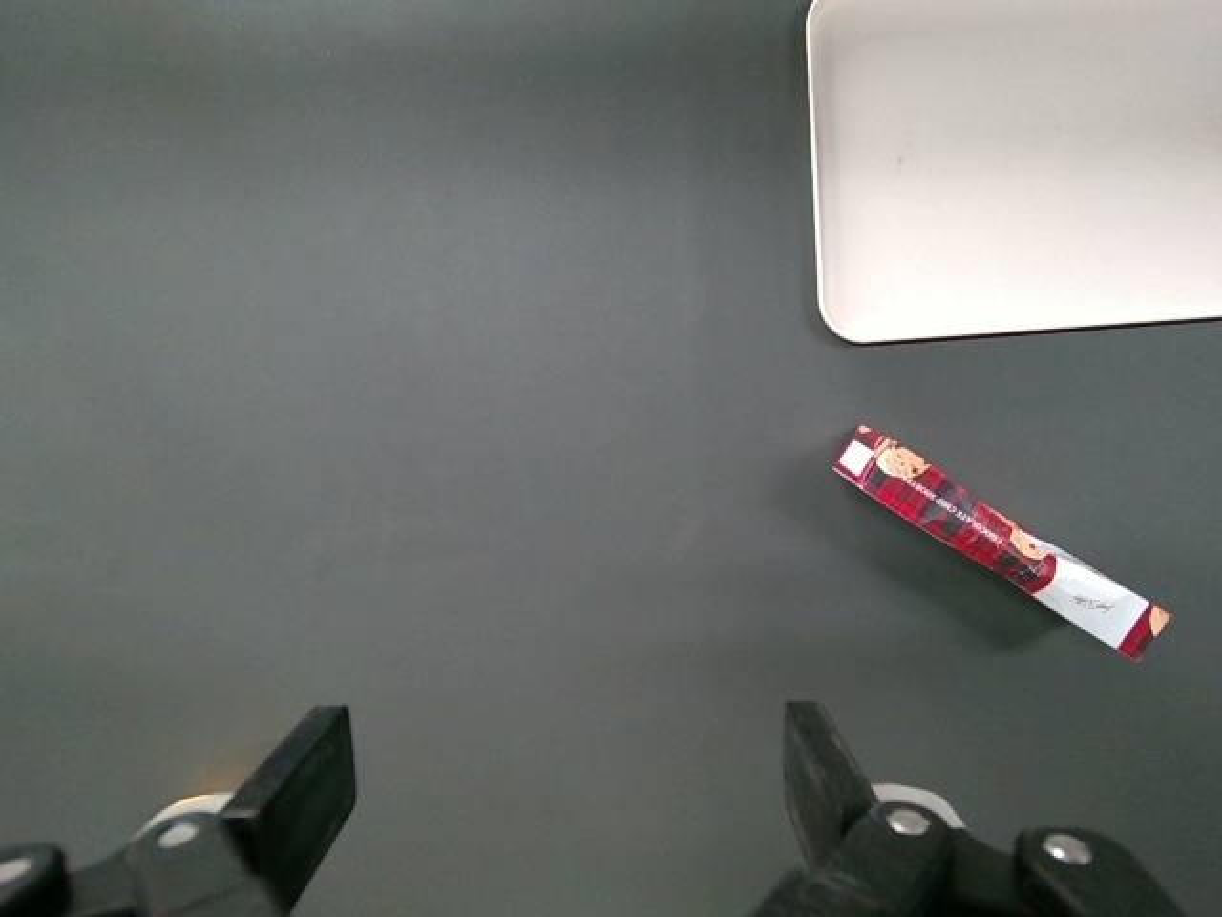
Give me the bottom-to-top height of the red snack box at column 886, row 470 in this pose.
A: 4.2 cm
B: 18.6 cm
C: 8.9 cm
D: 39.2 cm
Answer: C
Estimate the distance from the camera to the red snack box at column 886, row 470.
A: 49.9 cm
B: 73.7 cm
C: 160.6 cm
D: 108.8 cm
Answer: A
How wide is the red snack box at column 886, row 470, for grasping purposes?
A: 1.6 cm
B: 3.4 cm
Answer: B
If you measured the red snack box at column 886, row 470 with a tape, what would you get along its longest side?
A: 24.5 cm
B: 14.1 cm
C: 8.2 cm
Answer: A
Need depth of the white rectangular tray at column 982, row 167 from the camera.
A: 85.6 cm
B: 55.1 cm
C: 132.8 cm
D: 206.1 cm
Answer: B
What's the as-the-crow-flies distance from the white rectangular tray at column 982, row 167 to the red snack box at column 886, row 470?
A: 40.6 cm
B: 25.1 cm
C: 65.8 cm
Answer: B
